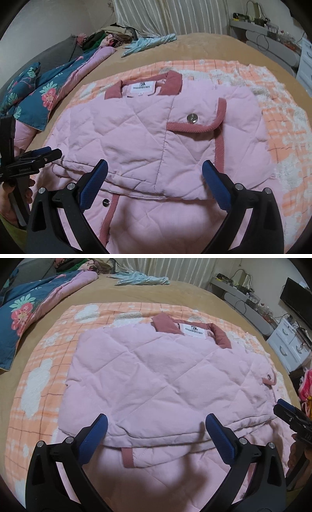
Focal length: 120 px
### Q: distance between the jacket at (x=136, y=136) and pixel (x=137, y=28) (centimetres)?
264.8

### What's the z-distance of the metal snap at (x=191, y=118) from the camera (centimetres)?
14.7

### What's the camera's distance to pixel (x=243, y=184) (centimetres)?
10.6

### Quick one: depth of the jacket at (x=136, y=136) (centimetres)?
15.7

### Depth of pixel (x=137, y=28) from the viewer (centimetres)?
180.0

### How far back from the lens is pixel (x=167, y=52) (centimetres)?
60.6

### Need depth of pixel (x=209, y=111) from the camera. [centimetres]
14.2

